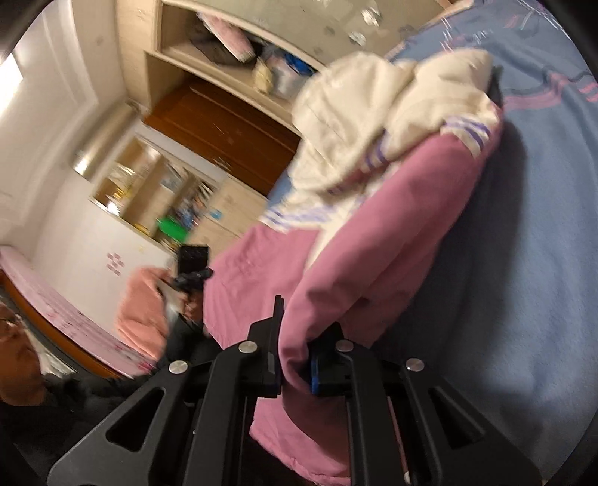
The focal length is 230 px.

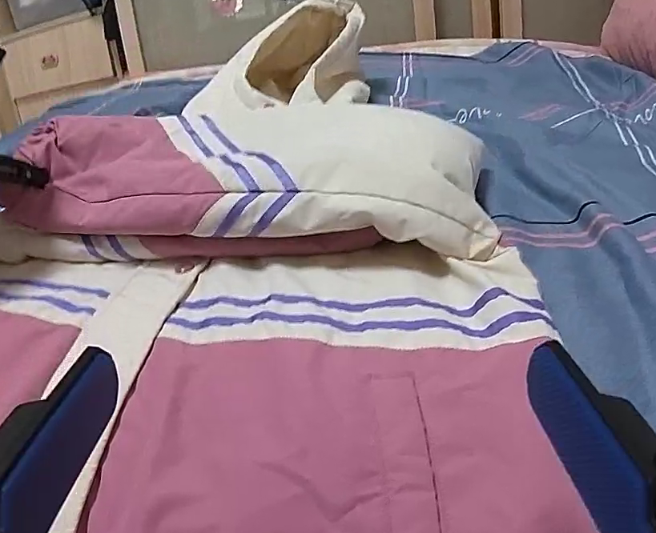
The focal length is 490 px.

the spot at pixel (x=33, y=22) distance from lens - 4.0 feet.
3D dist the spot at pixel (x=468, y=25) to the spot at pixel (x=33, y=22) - 4.3 feet.
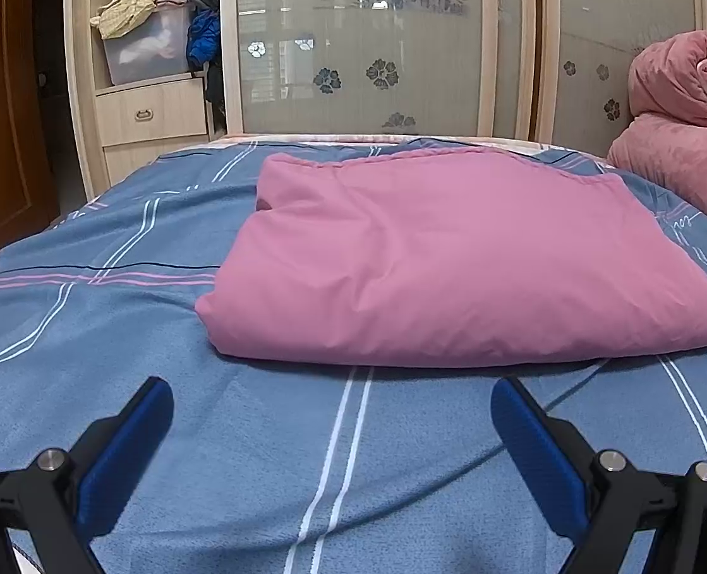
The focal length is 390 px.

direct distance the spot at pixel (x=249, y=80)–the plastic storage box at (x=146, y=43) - 1.3 feet.
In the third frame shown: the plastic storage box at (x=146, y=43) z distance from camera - 3.1 feet.
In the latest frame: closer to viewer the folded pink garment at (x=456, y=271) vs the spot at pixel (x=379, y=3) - The folded pink garment at (x=456, y=271).
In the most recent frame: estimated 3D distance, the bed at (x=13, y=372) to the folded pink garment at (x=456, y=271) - 1.2 feet.
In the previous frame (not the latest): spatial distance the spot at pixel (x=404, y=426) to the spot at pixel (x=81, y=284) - 0.8 feet.
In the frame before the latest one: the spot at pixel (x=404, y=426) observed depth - 0.7 feet.
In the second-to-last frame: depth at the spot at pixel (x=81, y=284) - 1.1 feet.
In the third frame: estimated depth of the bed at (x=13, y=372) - 0.7 feet.
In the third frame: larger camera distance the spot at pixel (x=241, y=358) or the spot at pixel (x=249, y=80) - The spot at pixel (x=249, y=80).
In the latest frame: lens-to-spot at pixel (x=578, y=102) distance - 3.5 feet.
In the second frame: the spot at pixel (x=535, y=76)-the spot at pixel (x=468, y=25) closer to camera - The spot at pixel (x=535, y=76).
